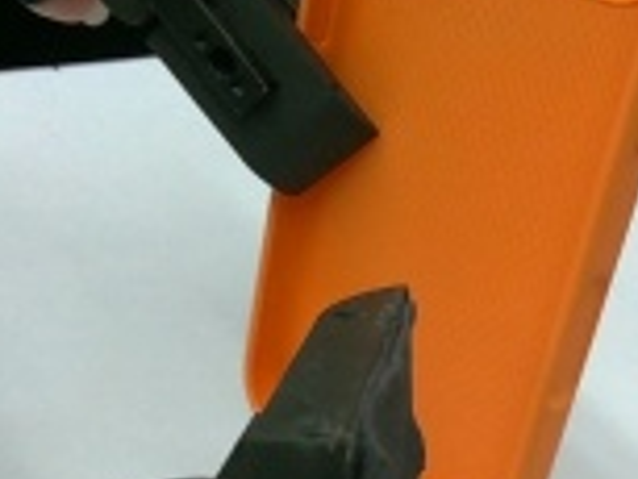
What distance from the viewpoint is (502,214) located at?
157 millimetres

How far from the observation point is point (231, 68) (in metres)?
0.17

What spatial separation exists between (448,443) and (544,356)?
1.26 inches

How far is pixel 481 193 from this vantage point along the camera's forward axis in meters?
0.16

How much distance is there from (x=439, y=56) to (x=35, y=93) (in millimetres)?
380

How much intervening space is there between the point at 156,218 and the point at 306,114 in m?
0.24

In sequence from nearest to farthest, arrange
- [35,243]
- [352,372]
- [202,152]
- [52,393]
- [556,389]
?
1. [352,372]
2. [556,389]
3. [52,393]
4. [35,243]
5. [202,152]

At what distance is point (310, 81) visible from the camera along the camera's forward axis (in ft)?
0.56

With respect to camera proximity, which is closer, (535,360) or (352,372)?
(352,372)

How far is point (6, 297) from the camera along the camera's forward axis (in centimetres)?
35.7

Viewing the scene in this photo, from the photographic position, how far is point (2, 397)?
0.31m

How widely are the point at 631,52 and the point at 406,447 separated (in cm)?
8.2

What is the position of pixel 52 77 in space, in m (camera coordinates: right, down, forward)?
(-0.135, -0.085, 0.526)

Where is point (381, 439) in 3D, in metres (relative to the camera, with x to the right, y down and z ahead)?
(0.005, 0.017, 0.077)

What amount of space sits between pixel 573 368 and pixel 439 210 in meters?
0.04

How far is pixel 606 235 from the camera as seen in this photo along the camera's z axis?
0.454 ft

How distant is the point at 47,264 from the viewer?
1.231 ft

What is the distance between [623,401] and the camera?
31.3cm

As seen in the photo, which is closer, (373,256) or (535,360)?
(535,360)

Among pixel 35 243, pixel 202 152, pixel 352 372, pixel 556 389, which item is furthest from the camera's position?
pixel 202 152

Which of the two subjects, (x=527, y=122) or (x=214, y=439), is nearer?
(x=527, y=122)

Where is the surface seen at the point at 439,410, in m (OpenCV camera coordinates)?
(0.023, 0.032, 0.169)

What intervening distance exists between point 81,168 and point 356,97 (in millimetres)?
284
